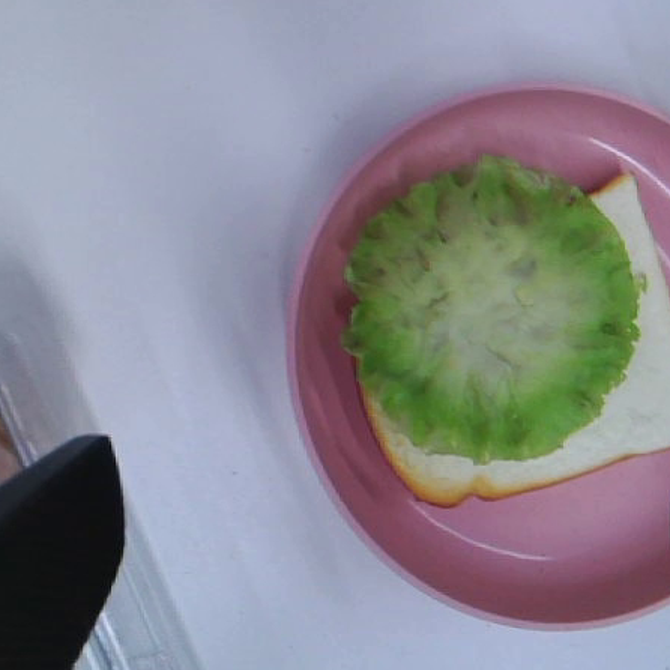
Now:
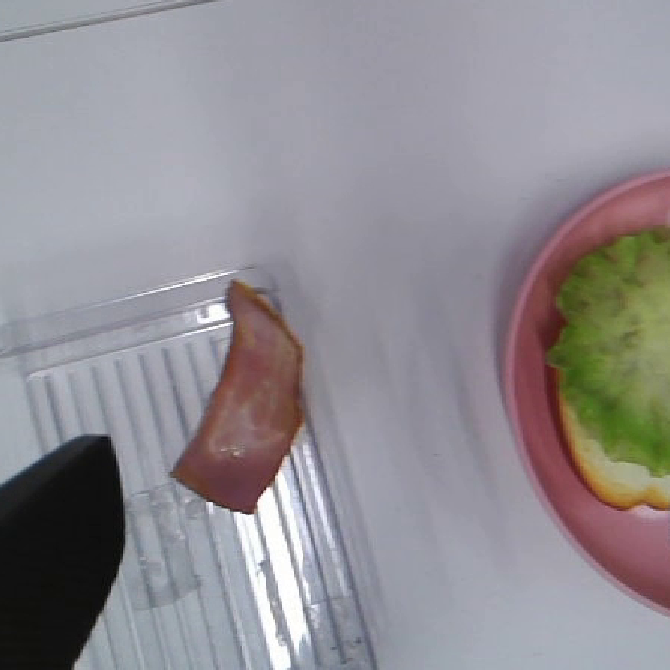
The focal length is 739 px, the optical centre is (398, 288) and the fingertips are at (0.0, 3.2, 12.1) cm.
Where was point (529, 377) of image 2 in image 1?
[333, 367]
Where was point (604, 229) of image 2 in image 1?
[403, 174]
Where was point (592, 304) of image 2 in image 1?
[389, 270]
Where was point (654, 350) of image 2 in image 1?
[466, 316]
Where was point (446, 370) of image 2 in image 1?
[235, 371]
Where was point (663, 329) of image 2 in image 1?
[475, 289]
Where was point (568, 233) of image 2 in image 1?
[359, 185]
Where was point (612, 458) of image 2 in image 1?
[426, 451]
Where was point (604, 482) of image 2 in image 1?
[423, 480]
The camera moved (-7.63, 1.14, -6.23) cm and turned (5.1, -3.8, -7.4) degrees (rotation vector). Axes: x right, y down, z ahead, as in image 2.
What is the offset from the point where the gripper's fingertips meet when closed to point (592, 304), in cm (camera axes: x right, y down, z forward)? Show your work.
Same point in image 1: (389, 270)
Lens distortion: small
Without the rotation = (389, 270) rotated by (-5.1, 3.8, 7.4) degrees = (436, 338)
Parallax in x = 436 - 592 = -156 px
Pixels from centre = 436 - 398 = 38 px
Depth = (focal length · move right - pixels from centre · move ahead) / parallax = (739 · (-7.63) - 38 · (-6.23)) / (-156) = (-5638.57 - (-236.74)) / (-156) = -5401.83 / (-156) = 34.6 cm
Right of the camera = (x - centre x) · depth / focal length = (592 - 398) · 34.6 / 739 = 9.1 cm
Down from the camera = (y - centre y) · depth / focal length = (304 - 288) · 34.6 / 739 = 0.7 cm
Offset = (right, down, depth) - fingertips = (9.1, 0.7, 34.6) - (0.0, 3.2, 12.1) = (9.1, -2.5, 22.5) cm
Between the fingers? no
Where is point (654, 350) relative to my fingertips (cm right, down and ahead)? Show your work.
Same point in image 1: (466, 316)
Lens distortion: small
Without the rotation = (466, 316) rotated by (-5.1, 3.8, 7.4) degrees = (508, 395)
Parallax in x = 508 - 654 = -146 px
Pixels from centre = 508 - 398 = 110 px
Depth = (focal length · move right - pixels from centre · move ahead) / parallax = (739 · (-7.63) - 110 · (-6.23)) / (-146) = (-5638.57 - (-685.3)) / (-146) = -4953.27 / (-146) = 33.9 cm
Right of the camera = (x - centre x) · depth / focal length = (654 - 398) · 33.9 / 739 = 11.7 cm
Down from the camera = (y - centre y) · depth / focal length = (350 - 288) · 33.9 / 739 = 2.8 cm
Offset = (right, down, depth) - fingertips = (11.7, 2.8, 33.9) - (0.0, 3.2, 12.1) = (11.7, -0.4, 21.8) cm
Between the fingers? no
